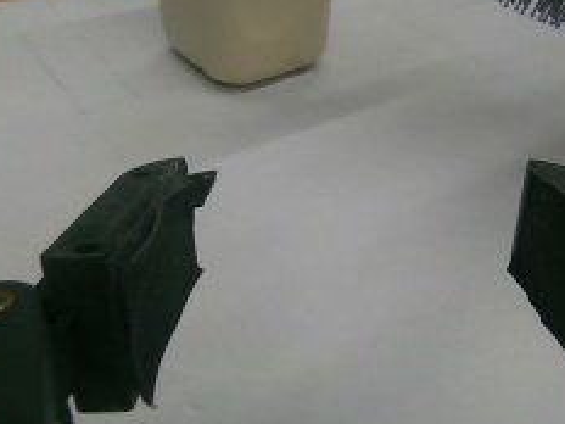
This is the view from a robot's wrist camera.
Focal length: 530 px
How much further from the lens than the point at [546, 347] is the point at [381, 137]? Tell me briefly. About 0.094 meters further away.
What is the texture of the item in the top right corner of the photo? Bristly, with many thin dark spikes
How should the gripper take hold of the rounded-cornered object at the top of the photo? Grip its opposite sides gently
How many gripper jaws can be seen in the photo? Two gripper jaws can be seen.
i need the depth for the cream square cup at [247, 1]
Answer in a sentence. I'd estimate 0.270 meters.
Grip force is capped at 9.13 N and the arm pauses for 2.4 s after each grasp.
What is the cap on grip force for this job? The grip force is capped at 9.13 N.
